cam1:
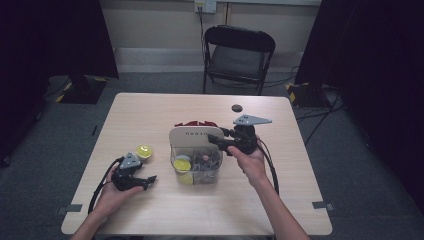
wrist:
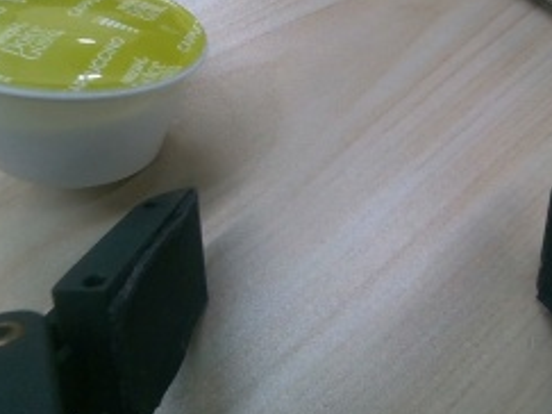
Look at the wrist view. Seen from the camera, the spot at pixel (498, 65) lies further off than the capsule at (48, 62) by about 41 mm.
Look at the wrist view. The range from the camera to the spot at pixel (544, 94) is 129 mm.
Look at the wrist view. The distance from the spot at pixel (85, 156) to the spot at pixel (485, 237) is 91 mm.
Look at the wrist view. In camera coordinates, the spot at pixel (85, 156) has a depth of 109 mm.
